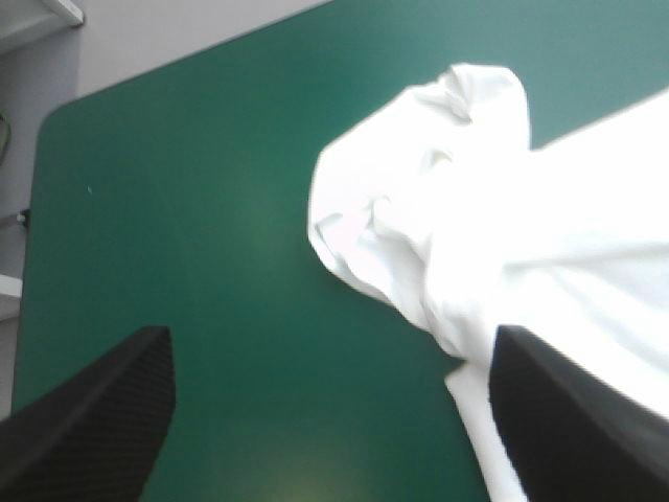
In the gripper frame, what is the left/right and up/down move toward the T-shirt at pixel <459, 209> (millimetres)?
right: 92 millimetres, down: 48 millimetres

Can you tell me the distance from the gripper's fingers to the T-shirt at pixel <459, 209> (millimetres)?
approx. 266 millimetres

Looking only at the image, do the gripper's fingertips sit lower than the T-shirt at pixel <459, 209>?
yes

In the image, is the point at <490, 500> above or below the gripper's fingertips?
below

